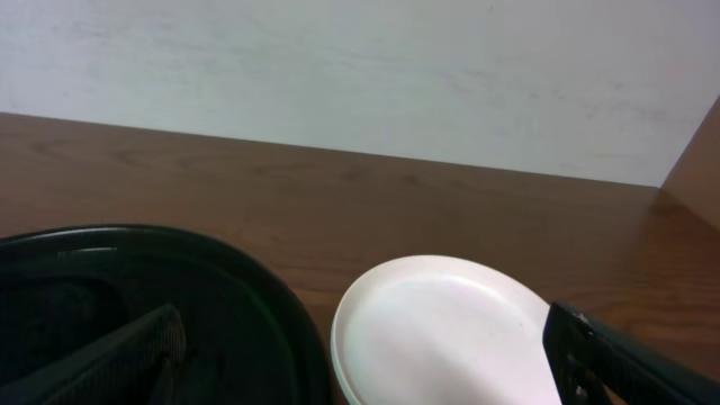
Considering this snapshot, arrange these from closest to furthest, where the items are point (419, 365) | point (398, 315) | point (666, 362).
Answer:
point (666, 362), point (419, 365), point (398, 315)

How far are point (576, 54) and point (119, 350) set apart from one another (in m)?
0.639

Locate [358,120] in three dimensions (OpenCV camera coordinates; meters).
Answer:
(0.003, -0.129, 0.590)

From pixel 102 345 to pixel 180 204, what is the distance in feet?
1.273

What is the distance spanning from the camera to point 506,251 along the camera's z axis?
0.421 metres

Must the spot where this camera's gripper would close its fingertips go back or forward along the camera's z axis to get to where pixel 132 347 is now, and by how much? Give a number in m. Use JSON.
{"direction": "back", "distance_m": 0.020}

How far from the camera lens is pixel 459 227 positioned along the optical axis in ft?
1.483

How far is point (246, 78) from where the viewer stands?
55.8 centimetres

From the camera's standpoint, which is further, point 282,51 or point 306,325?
point 282,51

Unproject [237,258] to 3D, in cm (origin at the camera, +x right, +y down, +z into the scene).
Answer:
(-11.0, 5.3, 33.7)

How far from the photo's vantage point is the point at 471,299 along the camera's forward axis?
335 mm

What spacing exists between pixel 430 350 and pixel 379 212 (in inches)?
8.05

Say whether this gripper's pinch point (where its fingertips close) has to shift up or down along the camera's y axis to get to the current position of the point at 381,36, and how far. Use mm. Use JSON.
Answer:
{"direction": "up", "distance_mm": 272}

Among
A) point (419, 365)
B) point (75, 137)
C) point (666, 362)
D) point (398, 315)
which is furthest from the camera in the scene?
point (75, 137)

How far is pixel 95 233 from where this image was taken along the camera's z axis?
1.093 feet

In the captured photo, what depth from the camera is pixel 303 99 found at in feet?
1.882

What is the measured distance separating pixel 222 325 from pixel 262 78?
1.301ft

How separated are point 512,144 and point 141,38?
0.597m

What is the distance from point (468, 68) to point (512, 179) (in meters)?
0.192

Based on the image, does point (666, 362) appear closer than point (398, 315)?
Yes

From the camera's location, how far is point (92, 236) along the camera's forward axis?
13.10 inches

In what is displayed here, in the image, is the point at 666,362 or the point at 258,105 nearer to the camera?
the point at 666,362

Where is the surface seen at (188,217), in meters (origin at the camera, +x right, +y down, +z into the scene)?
(-0.187, 0.019, 0.405)

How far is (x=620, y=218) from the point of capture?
0.522 meters

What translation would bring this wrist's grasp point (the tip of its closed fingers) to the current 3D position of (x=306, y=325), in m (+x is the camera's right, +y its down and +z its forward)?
(-0.039, 0.063, 0.190)

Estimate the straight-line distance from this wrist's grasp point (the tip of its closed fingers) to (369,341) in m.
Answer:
0.208

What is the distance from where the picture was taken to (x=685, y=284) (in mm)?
406
